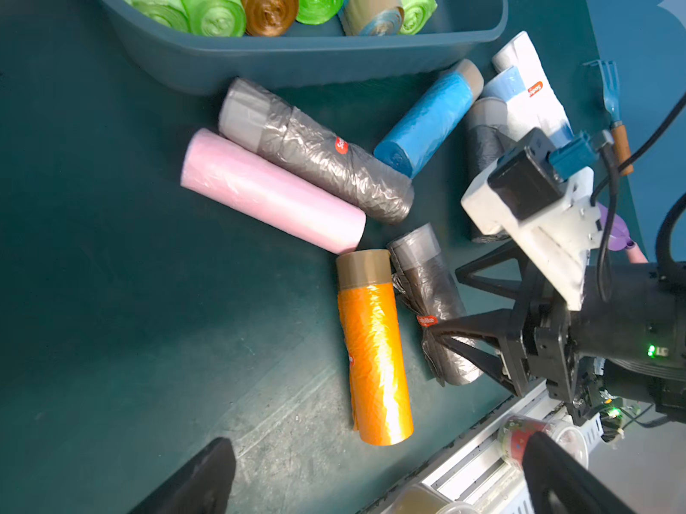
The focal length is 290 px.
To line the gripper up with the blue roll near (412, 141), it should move 3.2 cm to the right and 7.1 cm up.
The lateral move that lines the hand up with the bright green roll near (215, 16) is 11.1 cm to the left.
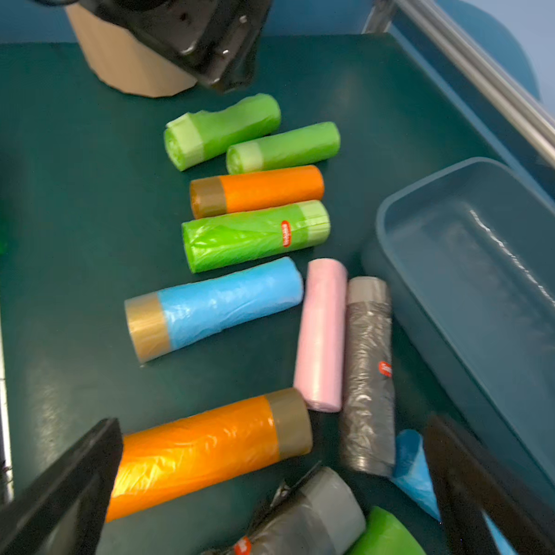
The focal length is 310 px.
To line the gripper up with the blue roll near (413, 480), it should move 11.3 cm to the right and 15.6 cm down.
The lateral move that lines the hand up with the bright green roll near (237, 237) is 2.7 cm to the left.
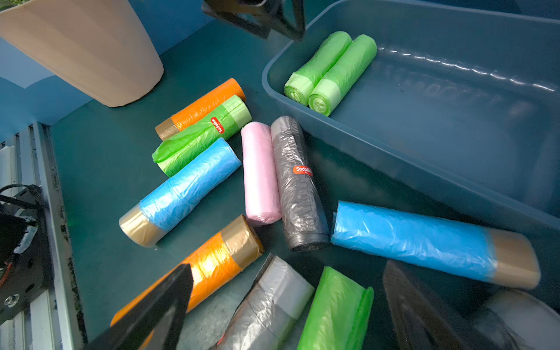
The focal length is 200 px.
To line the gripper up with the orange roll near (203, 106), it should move 13.2 cm to the left and 2.8 cm up.
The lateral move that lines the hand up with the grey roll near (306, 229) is 2.1 cm to the right.
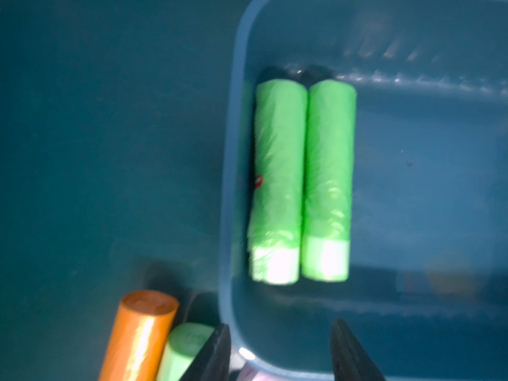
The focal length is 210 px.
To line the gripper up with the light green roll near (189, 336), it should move 7.5 cm to the left and 8.9 cm down.
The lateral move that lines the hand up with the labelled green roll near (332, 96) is 4.5 cm to the right.
